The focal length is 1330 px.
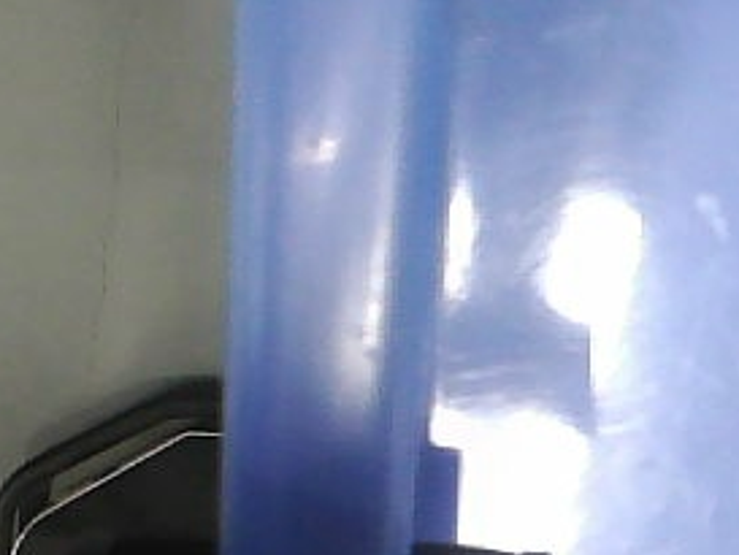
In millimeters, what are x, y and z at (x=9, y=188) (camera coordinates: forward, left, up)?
(936, 255, 63)

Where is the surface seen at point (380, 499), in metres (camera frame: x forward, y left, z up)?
(0.101, -0.001, -0.017)

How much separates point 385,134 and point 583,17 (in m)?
0.067

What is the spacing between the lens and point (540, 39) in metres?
0.163

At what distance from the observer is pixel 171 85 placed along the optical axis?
104.5cm

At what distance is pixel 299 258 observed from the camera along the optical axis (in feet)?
0.323

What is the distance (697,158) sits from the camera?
165 mm

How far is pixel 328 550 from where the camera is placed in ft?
0.322

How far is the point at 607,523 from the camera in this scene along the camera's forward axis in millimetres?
173

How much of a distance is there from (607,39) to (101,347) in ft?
3.011

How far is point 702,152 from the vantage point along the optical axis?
16.5cm

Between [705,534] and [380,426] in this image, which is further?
[705,534]

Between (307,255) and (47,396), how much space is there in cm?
95.9

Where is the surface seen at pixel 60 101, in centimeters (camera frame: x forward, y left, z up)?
(94.8, 22.0, 12.5)

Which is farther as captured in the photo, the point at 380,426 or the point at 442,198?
the point at 442,198

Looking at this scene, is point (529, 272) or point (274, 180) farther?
point (529, 272)

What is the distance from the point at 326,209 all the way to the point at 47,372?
95.3 centimetres

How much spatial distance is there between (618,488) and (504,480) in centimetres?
1.5

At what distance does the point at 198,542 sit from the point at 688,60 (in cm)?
8.8

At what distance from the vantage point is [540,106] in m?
0.166

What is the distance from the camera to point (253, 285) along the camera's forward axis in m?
0.099
